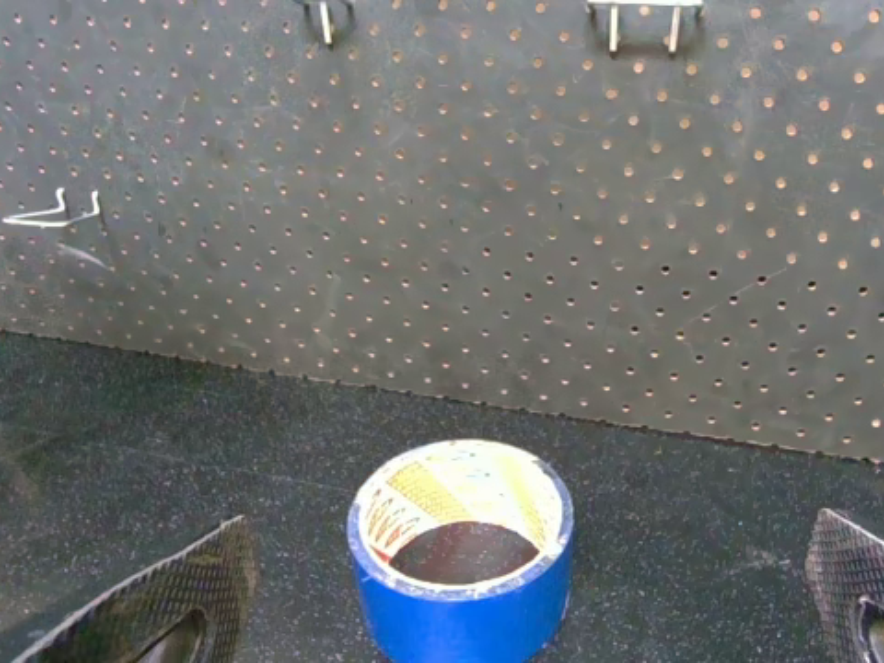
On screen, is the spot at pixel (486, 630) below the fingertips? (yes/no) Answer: Yes.
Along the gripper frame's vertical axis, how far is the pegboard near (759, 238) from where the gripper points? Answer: The TCP, moving up or down in the tool frame to center on the pegboard near (759, 238), needs to go 1.2 inches down.
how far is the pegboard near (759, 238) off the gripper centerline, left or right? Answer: The left-right offset of the pegboard near (759, 238) with respect to the end effector is 4.5 inches right.
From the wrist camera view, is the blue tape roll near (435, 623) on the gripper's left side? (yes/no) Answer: yes
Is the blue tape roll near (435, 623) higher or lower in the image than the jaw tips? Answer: The blue tape roll near (435, 623) is lower in the image.
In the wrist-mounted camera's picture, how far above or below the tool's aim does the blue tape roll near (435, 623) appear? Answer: In the eye-in-hand camera, the up/down gap between the gripper's aim and the blue tape roll near (435, 623) is 4.8 inches down.
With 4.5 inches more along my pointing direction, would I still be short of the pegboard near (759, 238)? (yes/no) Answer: yes
